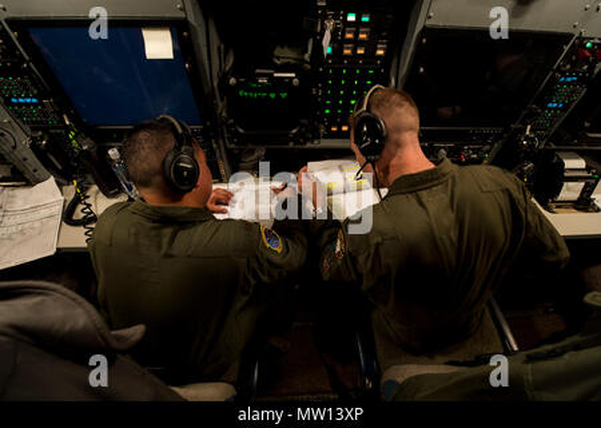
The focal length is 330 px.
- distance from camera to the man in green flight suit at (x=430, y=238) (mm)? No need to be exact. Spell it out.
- Seven hundred eighteen millimetres.
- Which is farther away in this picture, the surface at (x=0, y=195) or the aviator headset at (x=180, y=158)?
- The surface at (x=0, y=195).
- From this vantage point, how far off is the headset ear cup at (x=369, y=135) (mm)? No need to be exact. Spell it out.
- Eight hundred thirty-two millimetres.
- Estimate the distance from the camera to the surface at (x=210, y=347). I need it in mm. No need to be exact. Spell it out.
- Seven hundred eighty-seven millimetres.
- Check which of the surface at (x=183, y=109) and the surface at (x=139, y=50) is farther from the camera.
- The surface at (x=183, y=109).
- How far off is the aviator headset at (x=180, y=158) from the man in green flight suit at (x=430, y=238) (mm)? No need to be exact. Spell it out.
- Five hundred seventy-nine millimetres.
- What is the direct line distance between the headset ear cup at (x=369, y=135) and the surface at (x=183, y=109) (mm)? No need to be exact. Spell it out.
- Five hundred thirty-three millimetres.
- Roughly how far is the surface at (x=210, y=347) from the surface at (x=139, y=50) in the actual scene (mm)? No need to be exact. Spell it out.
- Seven hundred forty-seven millimetres.
